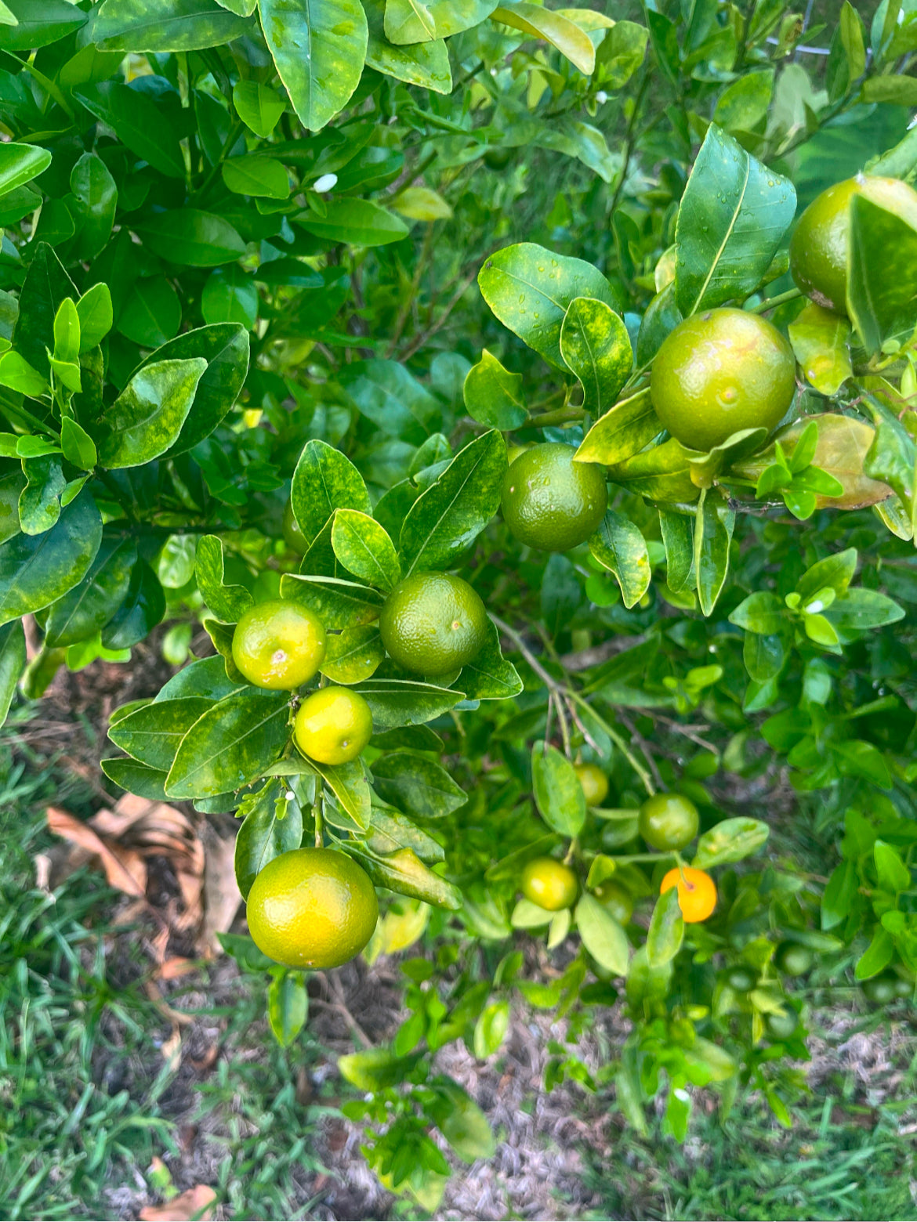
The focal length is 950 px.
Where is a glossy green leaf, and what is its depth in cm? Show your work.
Location: (729, 225)
Endpoints: (707, 308), (744, 150)
Apparent size = sqrt((744 - 707)^2 + (308 - 150)^2) = 162 px
Actual size: about 4.9 cm
Distance from the camera = focal length * actual size / apparent size = 950 * 4.9 / 162 = 28.7 cm
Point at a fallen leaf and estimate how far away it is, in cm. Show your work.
Location: (104, 849)
Endpoints: (48, 809), (146, 886)
Apparent size = sqrt((146 - 48)^2 + (886 - 809)^2) = 125 px
Actual size: about 9.5 cm
Distance from the camera = focal length * actual size / apparent size = 950 * 9.5 / 125 = 72.2 cm
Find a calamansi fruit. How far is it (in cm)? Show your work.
Location: (722, 377)
Endpoints: (657, 410), (788, 344)
Apparent size = sqrt((788 - 657)^2 + (410 - 344)^2) = 147 px
Actual size: about 4.1 cm
Distance from the camera = focal length * actual size / apparent size = 950 * 4.1 / 147 = 26.5 cm
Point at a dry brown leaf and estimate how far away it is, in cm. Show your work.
Location: (218, 890)
Endpoints: (209, 824), (214, 955)
Apparent size = sqrt((214 - 209)^2 + (955 - 824)^2) = 131 px
Actual size: about 10.0 cm
Distance from the camera = focal length * actual size / apparent size = 950 * 10.0 / 131 = 72.5 cm
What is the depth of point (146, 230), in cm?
34.1
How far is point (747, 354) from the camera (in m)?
0.263
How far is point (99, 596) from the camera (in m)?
0.356
